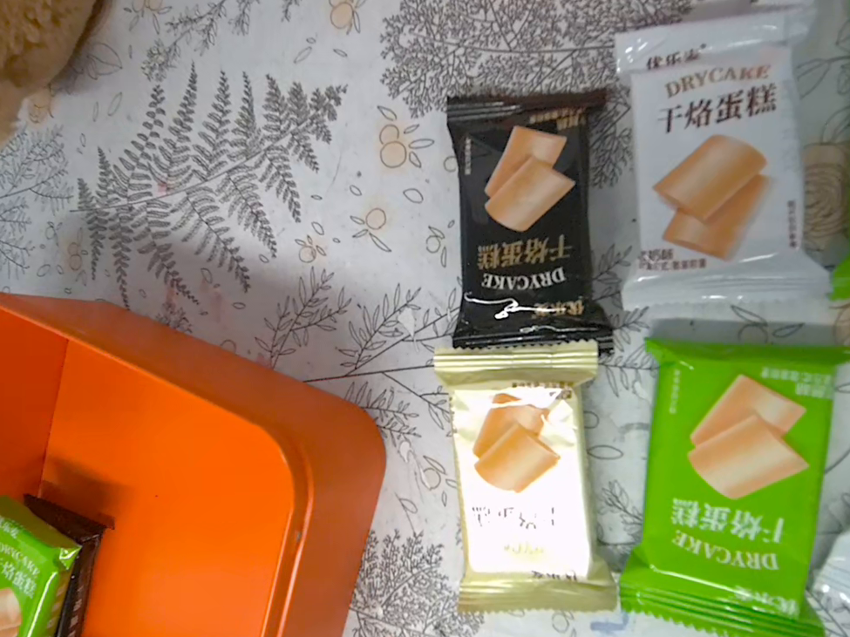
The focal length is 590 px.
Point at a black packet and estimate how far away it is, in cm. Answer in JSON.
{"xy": [530, 302], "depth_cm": 19.2}
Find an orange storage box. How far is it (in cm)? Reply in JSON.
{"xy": [94, 411], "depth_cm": 29.0}
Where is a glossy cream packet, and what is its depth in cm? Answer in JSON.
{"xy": [535, 564], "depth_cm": 19.3}
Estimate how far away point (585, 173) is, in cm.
18.6
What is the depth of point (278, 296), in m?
0.25
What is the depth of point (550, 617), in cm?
20.5
